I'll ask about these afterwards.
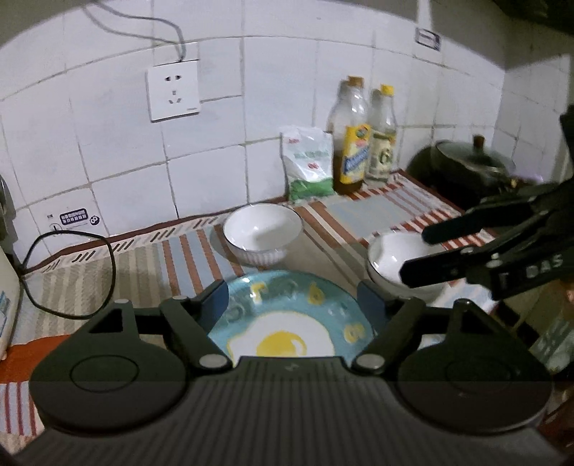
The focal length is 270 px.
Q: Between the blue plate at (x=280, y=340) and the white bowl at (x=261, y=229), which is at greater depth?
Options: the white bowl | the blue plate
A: the white bowl
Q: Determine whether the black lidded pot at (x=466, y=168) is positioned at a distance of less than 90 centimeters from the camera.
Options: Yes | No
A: Yes
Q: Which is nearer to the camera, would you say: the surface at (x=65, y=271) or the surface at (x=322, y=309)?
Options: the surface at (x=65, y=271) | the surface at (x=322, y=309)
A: the surface at (x=322, y=309)
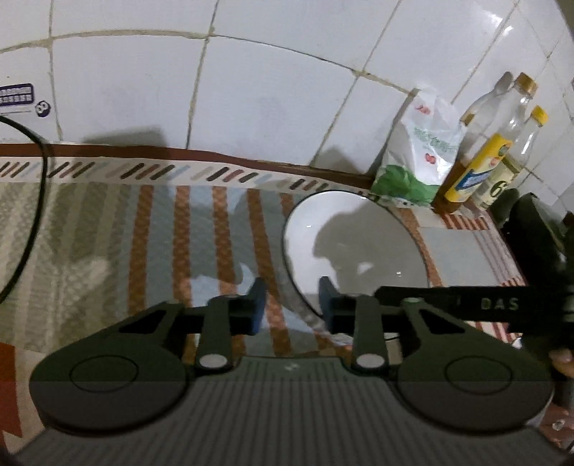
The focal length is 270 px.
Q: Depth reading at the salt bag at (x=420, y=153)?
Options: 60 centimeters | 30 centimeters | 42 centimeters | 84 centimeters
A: 30 centimeters
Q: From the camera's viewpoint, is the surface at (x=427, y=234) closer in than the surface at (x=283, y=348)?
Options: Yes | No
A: No
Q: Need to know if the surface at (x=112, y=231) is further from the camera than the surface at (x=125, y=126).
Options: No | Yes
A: No
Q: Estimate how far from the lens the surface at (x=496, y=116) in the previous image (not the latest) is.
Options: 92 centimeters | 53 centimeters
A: 92 centimeters
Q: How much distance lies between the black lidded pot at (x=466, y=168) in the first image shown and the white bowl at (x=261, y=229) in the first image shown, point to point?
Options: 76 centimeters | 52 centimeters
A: 52 centimeters
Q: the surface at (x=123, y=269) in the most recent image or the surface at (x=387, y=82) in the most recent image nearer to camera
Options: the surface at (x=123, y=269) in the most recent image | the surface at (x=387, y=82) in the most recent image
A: the surface at (x=123, y=269) in the most recent image
